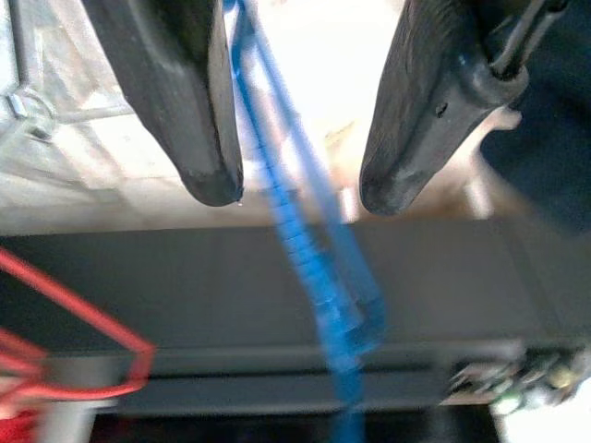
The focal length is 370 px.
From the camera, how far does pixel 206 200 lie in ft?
0.30

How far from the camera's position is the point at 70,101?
0.82 metres

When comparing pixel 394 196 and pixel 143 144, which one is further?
pixel 143 144

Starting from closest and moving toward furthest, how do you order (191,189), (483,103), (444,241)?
(483,103)
(191,189)
(444,241)

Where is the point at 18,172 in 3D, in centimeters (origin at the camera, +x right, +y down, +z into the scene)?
(-71.0, -14.2, 94.4)

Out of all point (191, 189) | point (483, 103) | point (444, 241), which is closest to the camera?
point (483, 103)

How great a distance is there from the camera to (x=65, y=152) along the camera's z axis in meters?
0.92

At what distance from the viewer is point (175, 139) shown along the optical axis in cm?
6.7

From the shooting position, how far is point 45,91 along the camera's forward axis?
805 mm

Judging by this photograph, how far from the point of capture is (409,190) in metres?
0.08

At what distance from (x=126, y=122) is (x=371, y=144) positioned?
2.988 feet

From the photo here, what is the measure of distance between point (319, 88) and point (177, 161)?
2.547 ft

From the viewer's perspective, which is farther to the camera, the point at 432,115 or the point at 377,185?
the point at 377,185

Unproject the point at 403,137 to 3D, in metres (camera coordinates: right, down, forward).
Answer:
(0.020, -0.017, 0.070)

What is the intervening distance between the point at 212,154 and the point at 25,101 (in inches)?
38.79

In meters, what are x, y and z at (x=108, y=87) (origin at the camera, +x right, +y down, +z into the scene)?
(-0.410, -0.309, 0.810)

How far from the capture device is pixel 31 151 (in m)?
0.91

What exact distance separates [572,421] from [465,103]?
1.22 m

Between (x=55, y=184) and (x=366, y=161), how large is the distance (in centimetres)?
110.3

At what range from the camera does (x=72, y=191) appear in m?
1.00

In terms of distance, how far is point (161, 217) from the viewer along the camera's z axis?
1111 mm

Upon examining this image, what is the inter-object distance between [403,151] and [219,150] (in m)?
0.04
